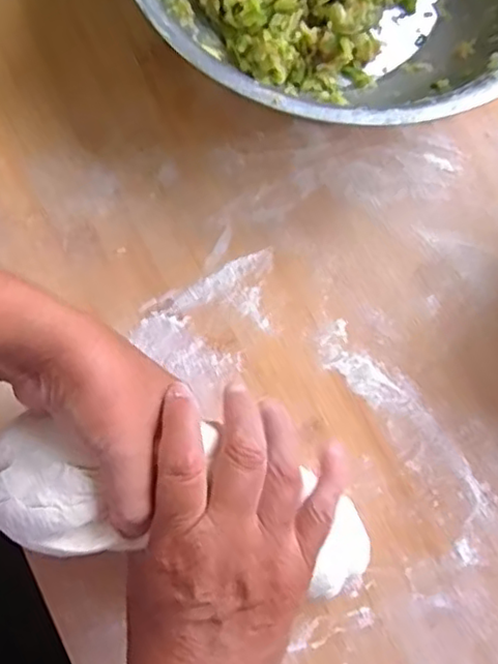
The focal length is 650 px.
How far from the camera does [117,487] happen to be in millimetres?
283

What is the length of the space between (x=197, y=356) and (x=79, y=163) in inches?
5.59

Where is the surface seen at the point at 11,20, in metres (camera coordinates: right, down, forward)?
(-0.153, -0.202, 0.389)

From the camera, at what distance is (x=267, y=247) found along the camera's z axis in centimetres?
40.7

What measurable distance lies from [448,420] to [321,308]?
0.324ft

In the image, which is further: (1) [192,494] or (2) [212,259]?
(2) [212,259]

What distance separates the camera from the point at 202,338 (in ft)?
1.303

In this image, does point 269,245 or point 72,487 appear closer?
point 72,487

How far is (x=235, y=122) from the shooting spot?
41.2 centimetres

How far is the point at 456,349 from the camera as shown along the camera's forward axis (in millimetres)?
415

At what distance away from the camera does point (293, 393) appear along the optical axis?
1.323ft

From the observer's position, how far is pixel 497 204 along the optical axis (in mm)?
427

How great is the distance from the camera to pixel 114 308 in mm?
393

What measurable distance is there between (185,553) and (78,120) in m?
0.264

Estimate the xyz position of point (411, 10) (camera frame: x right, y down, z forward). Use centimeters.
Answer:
(10.8, -21.5, 42.9)

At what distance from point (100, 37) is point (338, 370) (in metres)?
0.260

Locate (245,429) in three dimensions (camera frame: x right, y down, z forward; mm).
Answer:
(-3, 43, 303)

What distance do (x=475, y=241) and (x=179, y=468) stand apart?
24.7 centimetres

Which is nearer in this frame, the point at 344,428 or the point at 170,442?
the point at 170,442

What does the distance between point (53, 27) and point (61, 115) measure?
2.38 inches

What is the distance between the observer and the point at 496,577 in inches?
16.12
